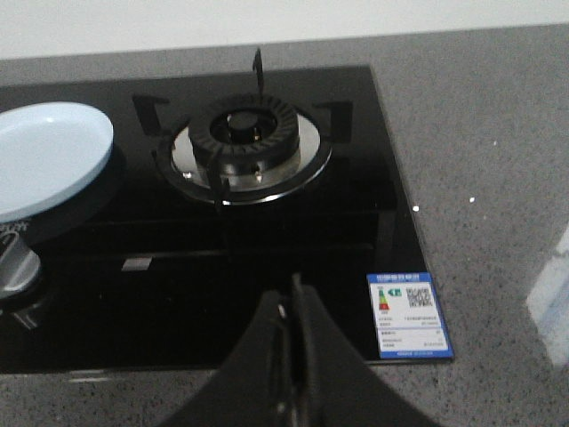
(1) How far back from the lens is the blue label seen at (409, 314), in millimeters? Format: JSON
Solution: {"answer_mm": 307}
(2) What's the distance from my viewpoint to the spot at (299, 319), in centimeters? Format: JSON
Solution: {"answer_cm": 9.4}
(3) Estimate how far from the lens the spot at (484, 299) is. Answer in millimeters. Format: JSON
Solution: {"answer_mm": 320}
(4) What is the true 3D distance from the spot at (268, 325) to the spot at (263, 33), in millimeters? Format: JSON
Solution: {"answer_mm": 620}
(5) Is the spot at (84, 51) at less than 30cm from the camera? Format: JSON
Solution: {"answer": false}
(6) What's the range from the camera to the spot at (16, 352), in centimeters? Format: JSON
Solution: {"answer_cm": 31.1}
